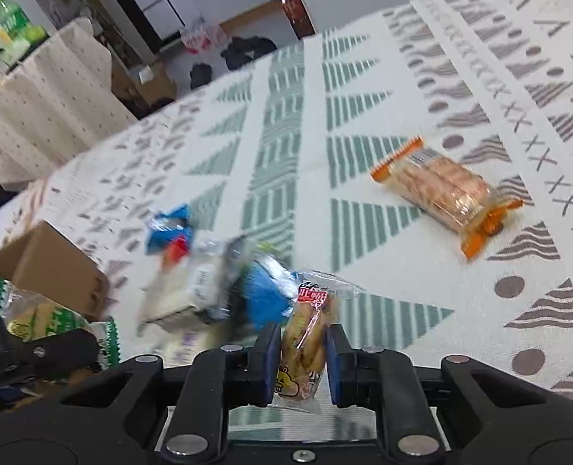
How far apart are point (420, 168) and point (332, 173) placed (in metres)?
0.086

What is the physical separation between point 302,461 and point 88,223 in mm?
519

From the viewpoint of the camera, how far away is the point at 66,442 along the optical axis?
2.00 inches

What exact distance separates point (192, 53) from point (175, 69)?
0.155 meters

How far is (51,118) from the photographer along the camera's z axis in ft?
2.652

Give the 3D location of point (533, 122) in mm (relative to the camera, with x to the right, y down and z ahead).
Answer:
(186, -84, 247)

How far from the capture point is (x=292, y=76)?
478 millimetres

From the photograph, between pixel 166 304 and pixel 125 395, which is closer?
pixel 125 395

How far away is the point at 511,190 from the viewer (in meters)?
0.223

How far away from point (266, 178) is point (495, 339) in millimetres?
244

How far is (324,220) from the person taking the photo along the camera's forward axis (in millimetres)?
283

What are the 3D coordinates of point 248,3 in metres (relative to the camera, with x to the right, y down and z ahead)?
(-0.267, -1.534, 2.313)

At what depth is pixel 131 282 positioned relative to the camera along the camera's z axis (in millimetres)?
344

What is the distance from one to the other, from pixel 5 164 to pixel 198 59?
5.557 feet

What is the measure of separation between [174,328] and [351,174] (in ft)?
0.573

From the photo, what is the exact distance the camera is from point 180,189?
0.416m

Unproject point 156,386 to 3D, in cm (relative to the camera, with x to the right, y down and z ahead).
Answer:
(-3.0, 3.5, 8.3)

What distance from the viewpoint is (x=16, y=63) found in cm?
73.2

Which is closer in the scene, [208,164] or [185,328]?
[185,328]

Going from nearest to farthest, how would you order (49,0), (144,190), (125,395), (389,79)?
(125,395) < (389,79) < (144,190) < (49,0)

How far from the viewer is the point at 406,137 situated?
30.2 centimetres

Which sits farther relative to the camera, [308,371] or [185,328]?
[185,328]

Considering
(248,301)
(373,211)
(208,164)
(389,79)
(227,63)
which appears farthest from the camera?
(227,63)
